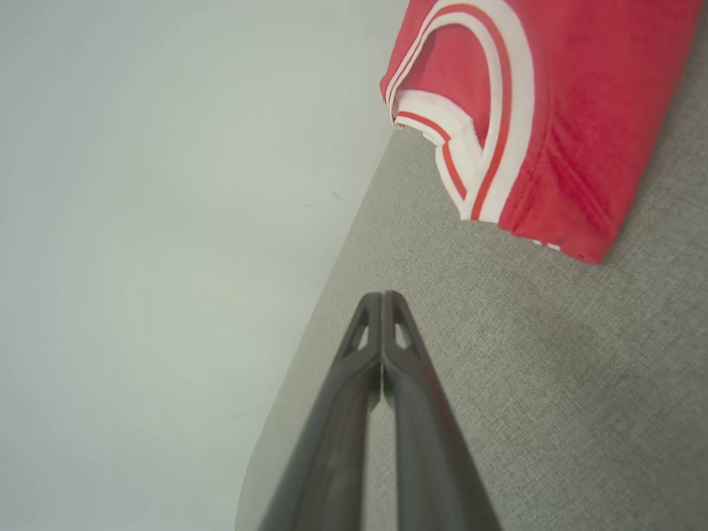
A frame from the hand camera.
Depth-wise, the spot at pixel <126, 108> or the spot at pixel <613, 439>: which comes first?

The spot at pixel <613, 439>.

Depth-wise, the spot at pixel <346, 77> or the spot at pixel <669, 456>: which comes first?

The spot at pixel <669, 456>.

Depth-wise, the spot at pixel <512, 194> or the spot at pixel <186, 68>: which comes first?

The spot at pixel <512, 194>.

